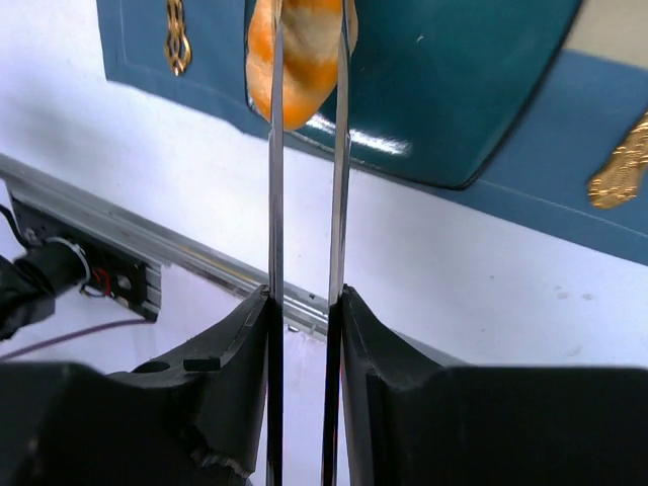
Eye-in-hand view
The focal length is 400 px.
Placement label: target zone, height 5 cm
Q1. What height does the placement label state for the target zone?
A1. 5 cm

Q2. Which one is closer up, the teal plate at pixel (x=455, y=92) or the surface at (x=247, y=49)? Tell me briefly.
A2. Closer: the teal plate at pixel (x=455, y=92)

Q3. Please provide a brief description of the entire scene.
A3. A gripper with two long, slender metal fingers extends over a white surface toward a rounded food-like item. Near the top, a dark teal plate rests on a blue mat, with ornate gold-coloured objects on either side. A metal rail and some dark equipment with cables are visible at the left.

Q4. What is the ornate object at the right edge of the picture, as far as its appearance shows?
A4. A gold-coloured decorative utensil handle

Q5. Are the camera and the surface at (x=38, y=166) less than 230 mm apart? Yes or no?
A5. No.

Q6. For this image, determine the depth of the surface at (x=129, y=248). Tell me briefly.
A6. Close to 464 mm.

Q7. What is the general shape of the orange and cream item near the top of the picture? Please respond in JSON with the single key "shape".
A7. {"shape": "rounded"}

